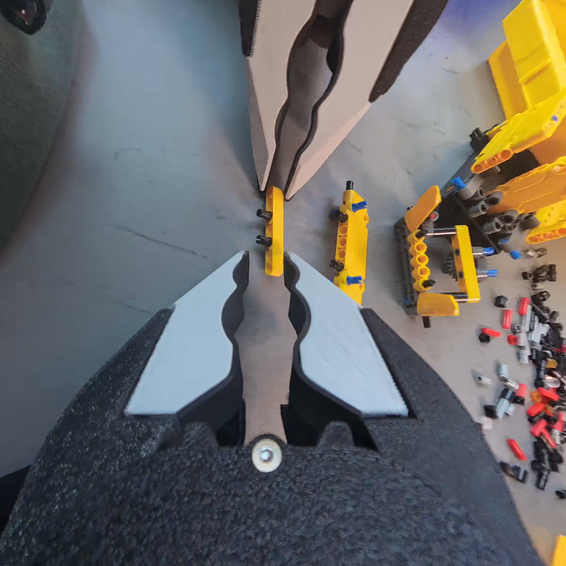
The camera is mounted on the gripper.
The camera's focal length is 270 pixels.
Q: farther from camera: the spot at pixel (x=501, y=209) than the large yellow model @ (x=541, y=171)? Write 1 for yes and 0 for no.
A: 1
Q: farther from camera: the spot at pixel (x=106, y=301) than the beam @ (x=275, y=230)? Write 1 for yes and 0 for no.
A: 0
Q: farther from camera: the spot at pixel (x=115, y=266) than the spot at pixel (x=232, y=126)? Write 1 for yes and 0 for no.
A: 0
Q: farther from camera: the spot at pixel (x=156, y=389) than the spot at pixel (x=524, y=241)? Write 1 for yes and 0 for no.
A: 0
